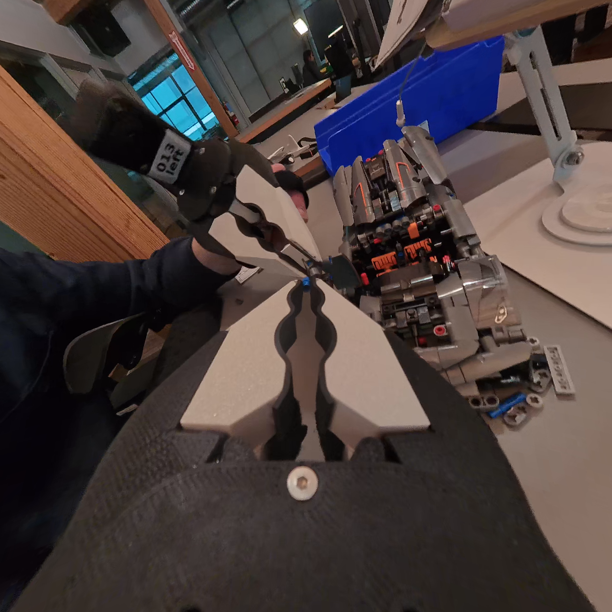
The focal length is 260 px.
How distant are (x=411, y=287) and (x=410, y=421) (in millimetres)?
159

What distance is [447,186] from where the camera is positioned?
0.26 m

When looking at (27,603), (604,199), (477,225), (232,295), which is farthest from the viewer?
(232,295)

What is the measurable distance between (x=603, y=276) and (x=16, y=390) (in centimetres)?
52.4

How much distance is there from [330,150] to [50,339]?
1.570 ft

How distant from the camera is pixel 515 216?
0.25 meters

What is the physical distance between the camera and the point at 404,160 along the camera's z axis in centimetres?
26.3

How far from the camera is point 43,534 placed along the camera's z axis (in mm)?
241

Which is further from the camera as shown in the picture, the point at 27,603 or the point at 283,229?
the point at 283,229

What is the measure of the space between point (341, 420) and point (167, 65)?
6719 millimetres

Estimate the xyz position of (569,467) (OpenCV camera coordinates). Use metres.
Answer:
(0.134, 0.082, 0.131)

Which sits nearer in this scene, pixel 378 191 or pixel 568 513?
pixel 568 513

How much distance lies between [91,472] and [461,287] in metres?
0.41

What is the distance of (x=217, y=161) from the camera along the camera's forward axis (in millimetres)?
215

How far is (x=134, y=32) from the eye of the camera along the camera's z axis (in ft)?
13.47

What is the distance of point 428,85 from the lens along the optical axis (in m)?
0.39

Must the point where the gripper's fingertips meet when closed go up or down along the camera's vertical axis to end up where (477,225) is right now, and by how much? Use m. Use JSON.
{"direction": "up", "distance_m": 0.070}

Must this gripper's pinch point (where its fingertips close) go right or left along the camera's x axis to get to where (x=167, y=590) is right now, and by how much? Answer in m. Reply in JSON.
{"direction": "left", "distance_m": 0.021}

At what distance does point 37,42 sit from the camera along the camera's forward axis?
9.181ft

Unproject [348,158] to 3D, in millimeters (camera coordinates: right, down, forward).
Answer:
(74, -257, 447)

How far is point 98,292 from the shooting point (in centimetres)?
36.9

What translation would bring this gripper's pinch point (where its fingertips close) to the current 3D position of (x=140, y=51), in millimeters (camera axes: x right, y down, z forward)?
(-2746, -4203, 4097)

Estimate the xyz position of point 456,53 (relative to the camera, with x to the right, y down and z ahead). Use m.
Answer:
(0.272, -0.455, 0.462)

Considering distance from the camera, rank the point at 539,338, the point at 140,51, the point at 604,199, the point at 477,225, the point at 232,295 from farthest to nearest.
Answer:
1. the point at 140,51
2. the point at 232,295
3. the point at 477,225
4. the point at 604,199
5. the point at 539,338

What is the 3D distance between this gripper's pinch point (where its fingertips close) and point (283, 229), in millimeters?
53

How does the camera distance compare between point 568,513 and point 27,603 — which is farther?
point 568,513

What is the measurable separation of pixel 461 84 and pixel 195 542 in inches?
22.68
